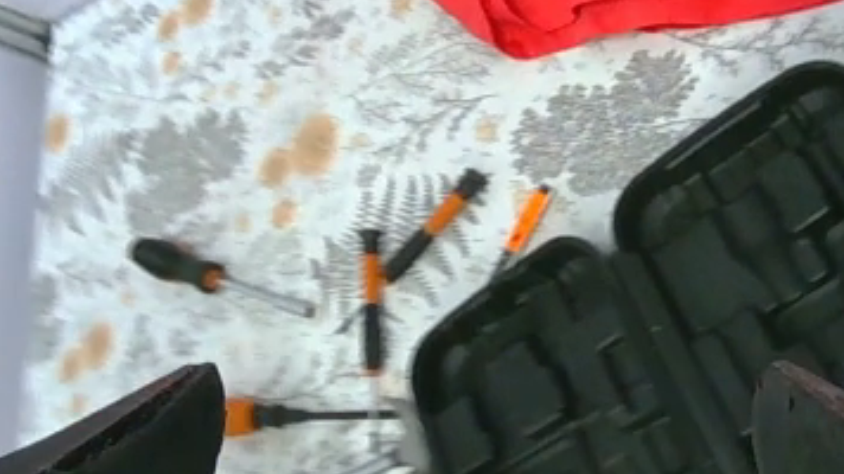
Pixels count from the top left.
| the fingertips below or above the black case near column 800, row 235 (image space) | below |
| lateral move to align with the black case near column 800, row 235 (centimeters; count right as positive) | +14.6 |
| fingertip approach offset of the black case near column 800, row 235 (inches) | 8.4 |
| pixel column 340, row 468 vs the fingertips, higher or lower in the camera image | lower |
